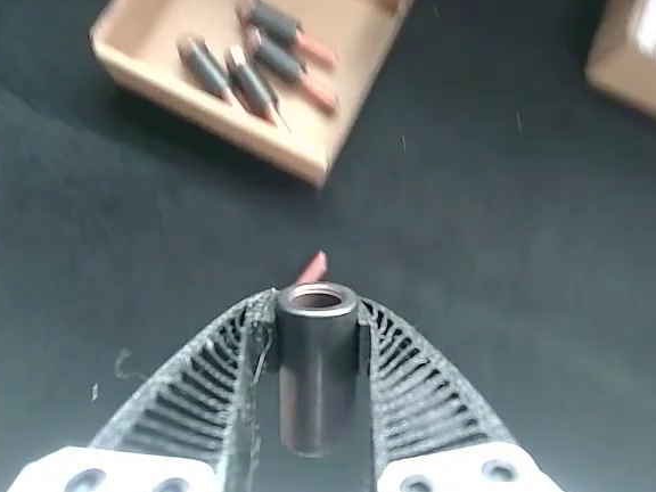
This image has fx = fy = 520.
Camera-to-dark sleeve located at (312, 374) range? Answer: 12.2 cm
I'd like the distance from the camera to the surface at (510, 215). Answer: 35.9 cm
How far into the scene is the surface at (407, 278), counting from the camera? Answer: 34.5 cm
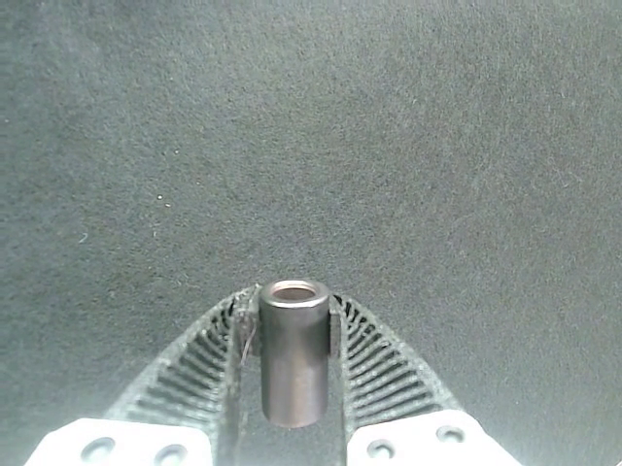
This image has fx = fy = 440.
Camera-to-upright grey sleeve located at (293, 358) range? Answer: 12.0 cm
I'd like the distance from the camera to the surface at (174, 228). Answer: 17.2 cm
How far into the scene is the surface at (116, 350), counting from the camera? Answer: 15.6 cm
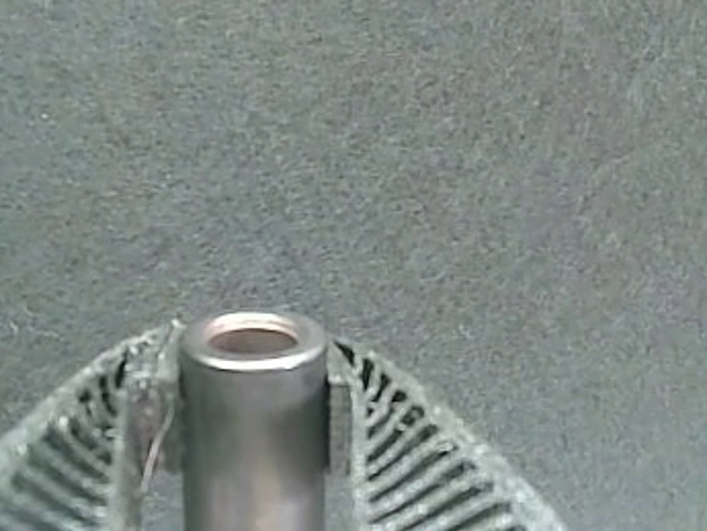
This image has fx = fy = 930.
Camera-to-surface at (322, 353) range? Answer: 12.4 cm
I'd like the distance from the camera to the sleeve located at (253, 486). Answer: 12.2 cm
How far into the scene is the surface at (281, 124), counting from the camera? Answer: 19.7 cm
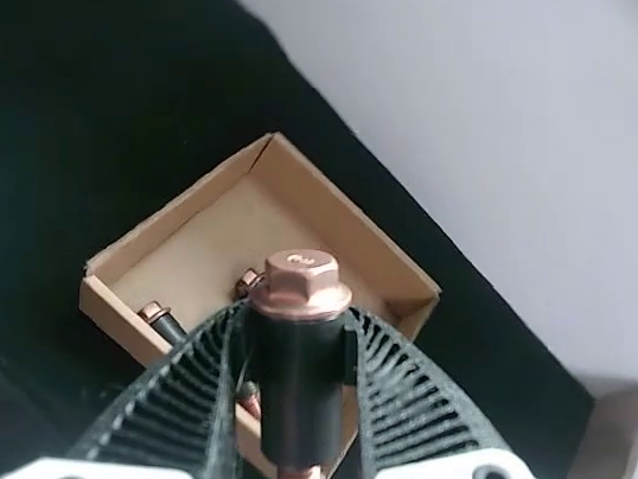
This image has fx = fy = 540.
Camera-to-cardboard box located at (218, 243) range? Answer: 33.6 cm
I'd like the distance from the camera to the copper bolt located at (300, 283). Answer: 11.5 cm
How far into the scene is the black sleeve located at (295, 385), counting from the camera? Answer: 12.0 cm
